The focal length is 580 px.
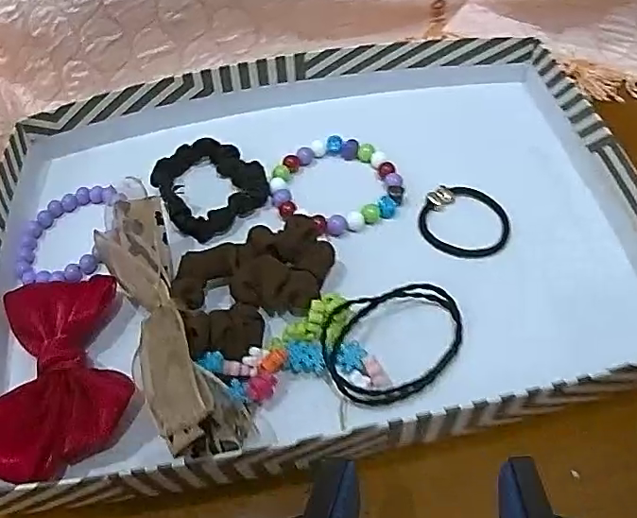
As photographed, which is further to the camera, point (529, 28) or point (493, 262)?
point (529, 28)

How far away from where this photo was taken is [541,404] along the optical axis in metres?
0.20

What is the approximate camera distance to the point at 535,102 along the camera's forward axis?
34.2 centimetres

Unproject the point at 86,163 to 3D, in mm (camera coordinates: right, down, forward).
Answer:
(-146, -61, 340)

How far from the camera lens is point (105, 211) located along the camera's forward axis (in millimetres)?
312

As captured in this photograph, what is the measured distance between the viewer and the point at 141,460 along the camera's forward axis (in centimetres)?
22.4

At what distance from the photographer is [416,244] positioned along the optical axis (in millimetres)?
280

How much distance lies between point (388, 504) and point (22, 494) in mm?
144

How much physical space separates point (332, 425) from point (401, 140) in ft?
0.57

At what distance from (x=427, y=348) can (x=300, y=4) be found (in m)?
0.24

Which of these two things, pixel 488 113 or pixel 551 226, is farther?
pixel 488 113

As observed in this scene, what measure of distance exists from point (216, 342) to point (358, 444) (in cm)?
7.3

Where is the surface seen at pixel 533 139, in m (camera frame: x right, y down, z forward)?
(0.124, -0.073, 0.323)

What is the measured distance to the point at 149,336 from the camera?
0.743ft

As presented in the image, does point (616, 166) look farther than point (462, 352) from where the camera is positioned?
Yes

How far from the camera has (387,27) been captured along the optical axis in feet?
1.27

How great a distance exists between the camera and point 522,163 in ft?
1.02
